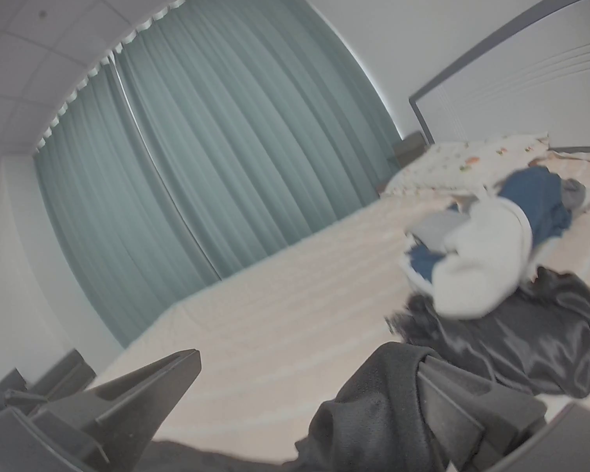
Along the viewing direction, how far away is the surface at (163, 258)?
Answer:
approx. 1.47 m
Along the viewing direction, how far away is the surface at (314, 240)?
Answer:
approx. 0.99 m
Along the viewing direction, how far away is the surface at (305, 75)?
Answer:
approx. 1.26 m
Along the viewing direction, how far away is the surface at (297, 408)?
Answer:
approx. 0.21 m
Along the viewing direction, how far away is the surface at (160, 101)?
Answer:
approx. 1.24 m
Along the viewing direction, how far away is the surface at (199, 265)?
Answer:
approx. 1.48 m
dist the surface at (314, 240) to the surface at (160, 101)?
Answer:
approx. 1.60 m
Say how far the surface at (297, 408) is from the surface at (305, 75).
Answer:
approx. 1.74 m
